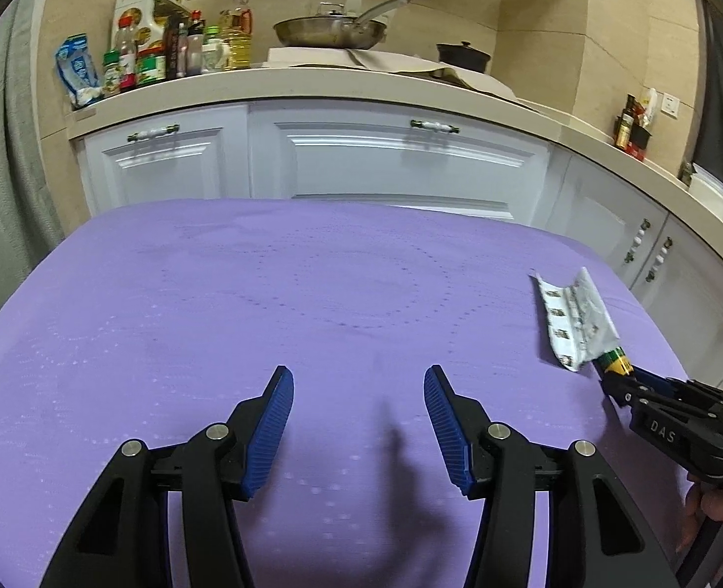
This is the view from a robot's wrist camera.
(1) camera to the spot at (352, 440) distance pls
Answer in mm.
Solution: 146
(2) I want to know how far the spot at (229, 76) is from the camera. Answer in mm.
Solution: 422
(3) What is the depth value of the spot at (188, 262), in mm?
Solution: 246
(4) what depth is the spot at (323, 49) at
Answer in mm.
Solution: 573
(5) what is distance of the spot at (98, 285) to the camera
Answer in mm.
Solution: 208
